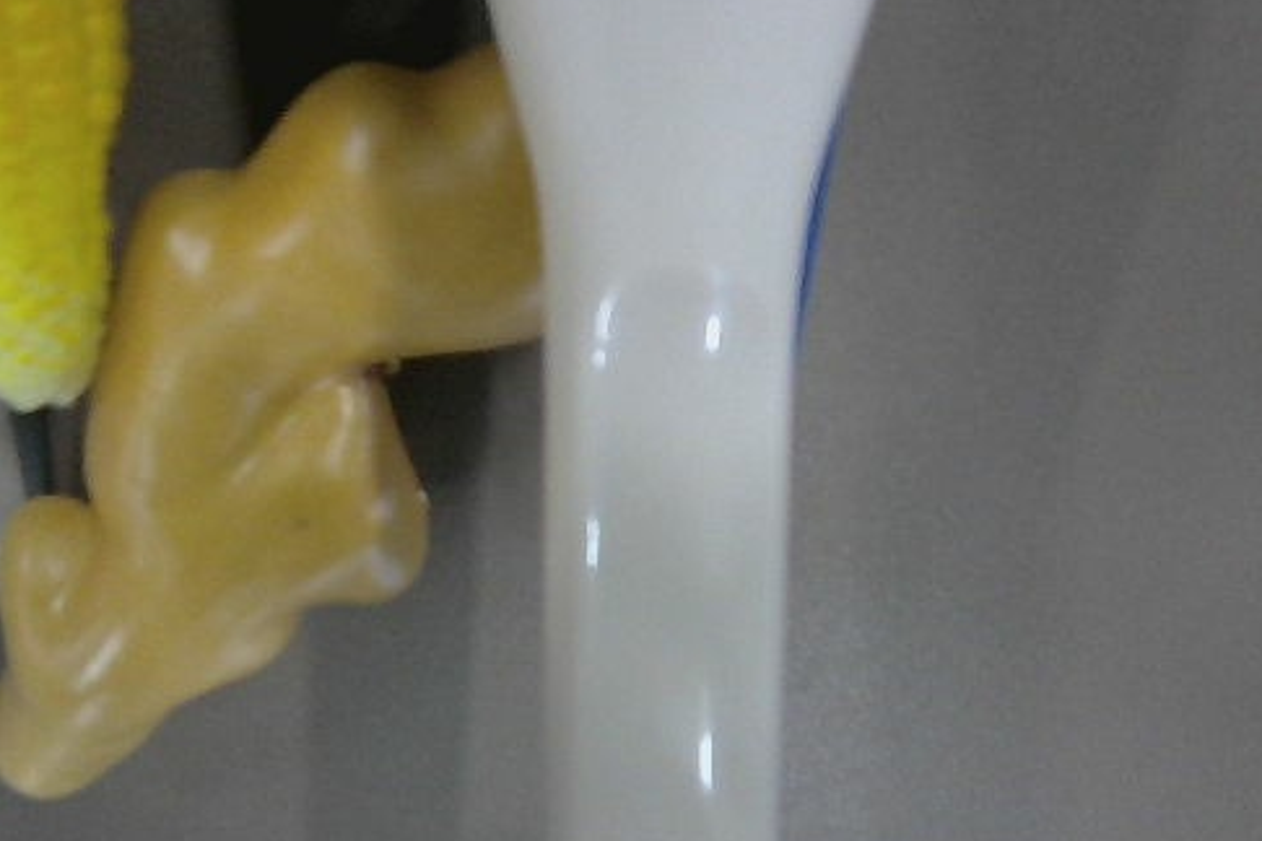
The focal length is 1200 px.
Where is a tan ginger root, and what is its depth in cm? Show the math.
Pixel: (253, 484)
Opposite edges: (105, 347), (424, 504)
Span in pixels = sqrt((424 - 105)**2 + (504 - 347)**2) = 356 px
Actual span ~ 4.3 cm
Distance = focal length * actual span / span in pixels = 1200 * 4.3 / 356 = 14.5 cm
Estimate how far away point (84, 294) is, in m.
0.131
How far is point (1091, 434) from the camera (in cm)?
18.9
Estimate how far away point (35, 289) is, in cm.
12.6
